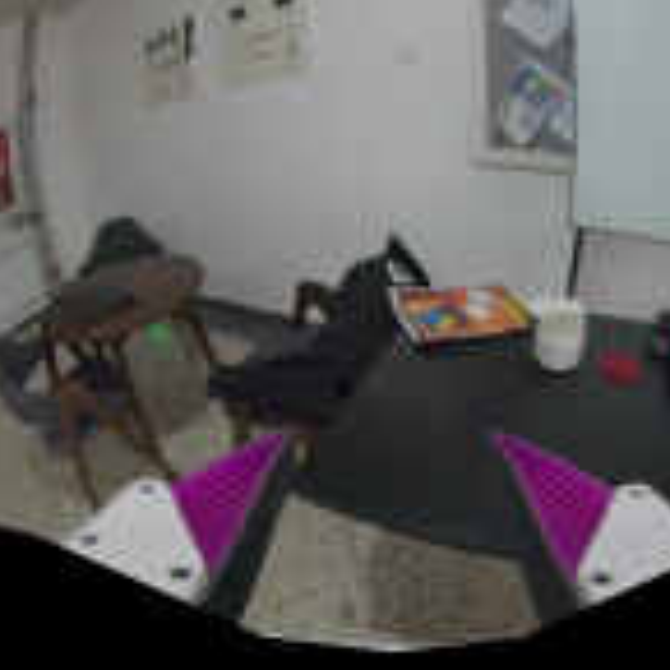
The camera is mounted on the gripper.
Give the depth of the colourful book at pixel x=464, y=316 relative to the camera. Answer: 806 millimetres
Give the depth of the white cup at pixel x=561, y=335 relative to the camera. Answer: 585 millimetres
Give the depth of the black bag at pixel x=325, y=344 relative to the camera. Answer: 964 millimetres
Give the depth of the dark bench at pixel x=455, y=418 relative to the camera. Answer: 573 millimetres
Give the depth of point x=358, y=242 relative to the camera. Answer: 1816 millimetres
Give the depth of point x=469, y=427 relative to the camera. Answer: 552 millimetres
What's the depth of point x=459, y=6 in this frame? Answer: 1075 millimetres
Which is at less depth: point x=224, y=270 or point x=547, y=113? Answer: point x=547, y=113
